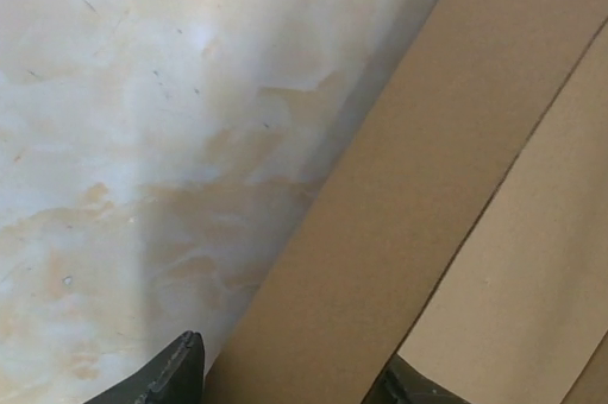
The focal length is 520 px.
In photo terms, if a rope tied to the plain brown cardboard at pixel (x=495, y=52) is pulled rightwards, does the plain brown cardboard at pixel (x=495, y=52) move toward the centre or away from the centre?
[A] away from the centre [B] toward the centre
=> [A]
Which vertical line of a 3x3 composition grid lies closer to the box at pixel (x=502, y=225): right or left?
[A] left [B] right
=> [B]
